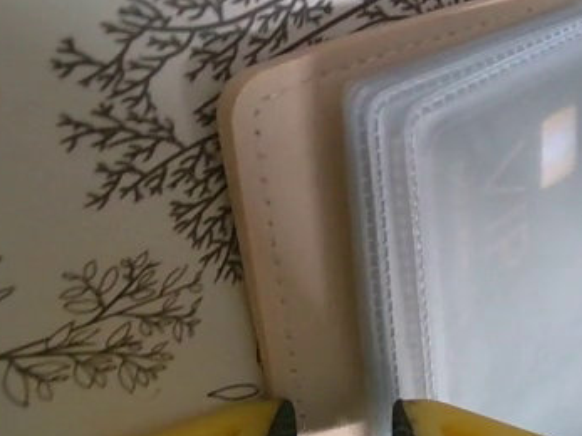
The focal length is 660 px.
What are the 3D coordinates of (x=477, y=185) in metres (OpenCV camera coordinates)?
(0.025, -0.004, 0.086)

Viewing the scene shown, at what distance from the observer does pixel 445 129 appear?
0.079 m

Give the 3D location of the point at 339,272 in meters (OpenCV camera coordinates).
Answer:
(0.007, 0.007, 0.087)

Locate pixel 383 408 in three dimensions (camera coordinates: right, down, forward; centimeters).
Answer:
(1.3, 2.7, 9.5)

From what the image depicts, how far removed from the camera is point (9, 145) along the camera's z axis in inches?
2.50

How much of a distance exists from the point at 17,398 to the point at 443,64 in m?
0.062

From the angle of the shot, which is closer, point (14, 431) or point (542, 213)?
point (14, 431)

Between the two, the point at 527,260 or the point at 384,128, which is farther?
the point at 527,260

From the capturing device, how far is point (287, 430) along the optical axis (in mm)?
85

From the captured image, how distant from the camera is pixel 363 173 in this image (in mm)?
78

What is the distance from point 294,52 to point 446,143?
0.022m

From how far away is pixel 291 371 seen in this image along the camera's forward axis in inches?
3.56

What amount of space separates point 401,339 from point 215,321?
0.99 inches

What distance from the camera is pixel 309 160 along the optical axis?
0.259 ft

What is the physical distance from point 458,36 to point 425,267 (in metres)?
0.031

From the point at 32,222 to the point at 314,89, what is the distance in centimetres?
3.4

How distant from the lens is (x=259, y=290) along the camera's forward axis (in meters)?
0.083

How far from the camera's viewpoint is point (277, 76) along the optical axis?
0.241ft

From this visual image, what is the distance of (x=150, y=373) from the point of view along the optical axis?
0.081 meters
